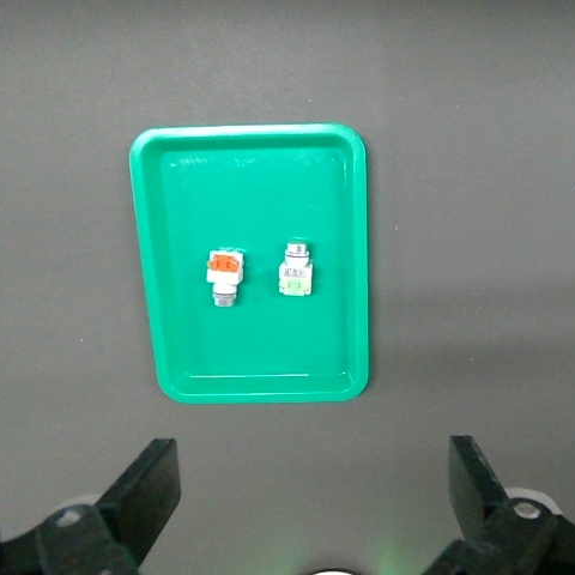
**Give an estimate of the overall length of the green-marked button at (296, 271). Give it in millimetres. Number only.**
62

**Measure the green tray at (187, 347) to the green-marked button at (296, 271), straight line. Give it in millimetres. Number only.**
182

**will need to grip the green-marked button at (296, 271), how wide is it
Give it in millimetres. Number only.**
38

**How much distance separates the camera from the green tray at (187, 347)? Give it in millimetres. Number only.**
594

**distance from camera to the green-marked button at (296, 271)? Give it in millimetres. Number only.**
542

